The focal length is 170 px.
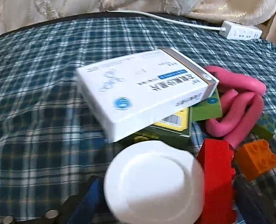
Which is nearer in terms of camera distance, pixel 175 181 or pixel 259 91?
pixel 175 181

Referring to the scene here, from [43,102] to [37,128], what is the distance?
0.036 m

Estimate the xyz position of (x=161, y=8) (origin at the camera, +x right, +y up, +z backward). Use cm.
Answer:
(5.0, 27.1, -39.6)

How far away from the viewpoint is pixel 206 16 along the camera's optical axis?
391 mm

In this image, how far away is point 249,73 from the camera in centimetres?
26.5

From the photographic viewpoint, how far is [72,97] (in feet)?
0.586

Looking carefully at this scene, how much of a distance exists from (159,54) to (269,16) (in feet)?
1.509

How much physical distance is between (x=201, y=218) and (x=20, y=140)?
16.0 centimetres

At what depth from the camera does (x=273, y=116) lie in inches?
7.53

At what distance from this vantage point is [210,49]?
12.07 inches

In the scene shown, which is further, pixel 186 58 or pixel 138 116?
pixel 186 58

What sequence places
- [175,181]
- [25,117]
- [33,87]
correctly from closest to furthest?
[175,181]
[25,117]
[33,87]

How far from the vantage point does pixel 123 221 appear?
8.2cm

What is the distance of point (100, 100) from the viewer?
0.104m

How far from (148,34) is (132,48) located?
3.10 inches

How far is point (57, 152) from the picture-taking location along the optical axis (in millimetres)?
134

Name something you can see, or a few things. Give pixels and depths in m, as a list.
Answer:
- white round-capped bottle (154, 187): 0.094 m
- red brick (219, 186): 0.091 m
- dark green carton (167, 135): 0.123 m

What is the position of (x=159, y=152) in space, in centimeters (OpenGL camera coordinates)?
(1.3, -2.5, -10.8)
